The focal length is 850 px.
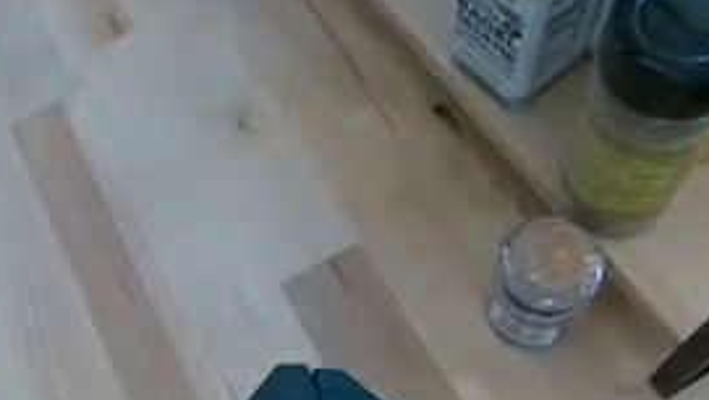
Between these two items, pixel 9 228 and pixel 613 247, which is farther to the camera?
pixel 9 228

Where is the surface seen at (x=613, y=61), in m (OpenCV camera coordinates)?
(0.078, -0.042, 0.276)

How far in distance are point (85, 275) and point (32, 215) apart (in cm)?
4.8

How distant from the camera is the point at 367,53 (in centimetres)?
45.9

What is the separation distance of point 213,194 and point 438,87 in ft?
0.416

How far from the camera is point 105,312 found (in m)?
0.396

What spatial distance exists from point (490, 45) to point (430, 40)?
2.04 inches

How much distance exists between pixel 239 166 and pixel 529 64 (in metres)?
0.153

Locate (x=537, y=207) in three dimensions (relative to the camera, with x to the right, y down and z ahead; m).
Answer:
(0.083, 0.004, 0.410)

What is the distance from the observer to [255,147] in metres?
0.434

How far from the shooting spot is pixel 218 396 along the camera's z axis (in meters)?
0.374

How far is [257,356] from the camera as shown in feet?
1.253

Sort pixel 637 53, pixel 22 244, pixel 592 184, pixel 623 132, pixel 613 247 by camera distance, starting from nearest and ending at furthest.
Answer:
pixel 637 53, pixel 623 132, pixel 592 184, pixel 613 247, pixel 22 244

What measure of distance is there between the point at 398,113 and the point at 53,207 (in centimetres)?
18.4

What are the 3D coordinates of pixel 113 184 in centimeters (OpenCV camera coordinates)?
(-12.5, -0.8, 42.9)

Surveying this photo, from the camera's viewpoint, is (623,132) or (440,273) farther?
(440,273)

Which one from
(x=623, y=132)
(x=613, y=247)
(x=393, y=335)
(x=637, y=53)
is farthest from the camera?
(x=393, y=335)

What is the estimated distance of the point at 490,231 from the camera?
407mm

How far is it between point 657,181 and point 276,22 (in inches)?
9.21

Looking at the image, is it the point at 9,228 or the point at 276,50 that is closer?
the point at 9,228

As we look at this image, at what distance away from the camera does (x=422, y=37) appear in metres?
0.405

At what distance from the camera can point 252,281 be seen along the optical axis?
400 mm

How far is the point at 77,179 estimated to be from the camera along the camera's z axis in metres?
0.431
